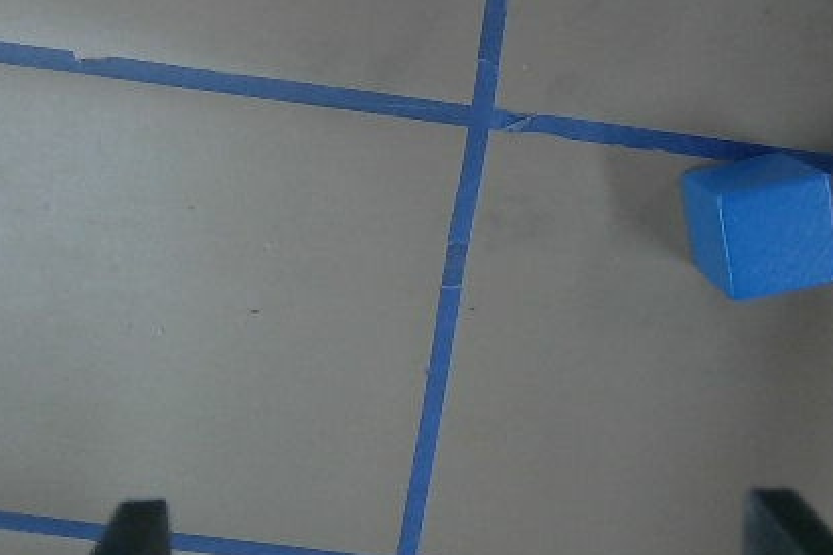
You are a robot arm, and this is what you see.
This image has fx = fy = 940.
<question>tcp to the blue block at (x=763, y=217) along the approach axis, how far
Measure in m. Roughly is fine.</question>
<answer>Around 0.25 metres to go.</answer>
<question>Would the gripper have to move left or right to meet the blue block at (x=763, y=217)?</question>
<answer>Confirmed: right.</answer>
